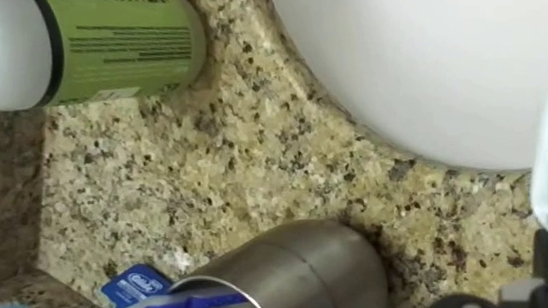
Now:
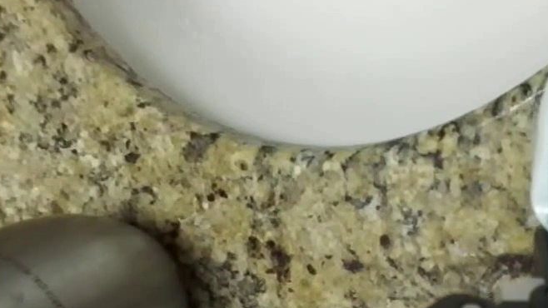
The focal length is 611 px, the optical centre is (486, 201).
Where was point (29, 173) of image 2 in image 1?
[271, 187]
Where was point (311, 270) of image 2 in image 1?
[483, 264]
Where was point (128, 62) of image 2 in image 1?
[344, 104]
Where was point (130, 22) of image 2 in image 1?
[349, 76]
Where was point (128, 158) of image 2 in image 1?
[346, 177]
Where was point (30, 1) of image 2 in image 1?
[280, 63]
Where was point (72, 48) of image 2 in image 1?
[309, 97]
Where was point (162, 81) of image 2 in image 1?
[369, 119]
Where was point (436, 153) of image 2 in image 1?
out of view
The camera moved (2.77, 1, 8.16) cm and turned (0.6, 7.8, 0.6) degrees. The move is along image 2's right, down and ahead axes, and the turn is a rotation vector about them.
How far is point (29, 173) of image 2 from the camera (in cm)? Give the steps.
Same point in image 1: (271, 187)
Lens distortion: small
With the camera's turn undone = (271, 187) rotated by (-0.6, -7.8, -0.6) degrees = (172, 196)
Parallax in x = 172 - 29 = 143 px
Pixels from centre = 172 - 486 = -314 px
Depth = (focal length × move right - pixels from centre × move ahead) / parallax = (611 × 2.77 - (-314) × 8.16) / 143 = (1692.47 - (-2562.24)) / 143 = 4254.71 / 143 = 29.8 cm
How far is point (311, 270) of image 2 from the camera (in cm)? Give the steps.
Same point in image 1: (483, 264)
Lens distortion: small
With the camera's turn undone = (483, 264) rotated by (-0.6, -7.8, -0.6) degrees = (400, 272)
Parallax in x = 400 - 311 = 89 px
Pixels from centre = 400 - 486 = -86 px
Depth = (focal length × move right - pixels from centre × move ahead) / parallax = (611 × 2.77 - (-86) × 8.16) / 89 = (1692.47 - (-701.76)) / 89 = 2394.23 / 89 = 26.9 cm
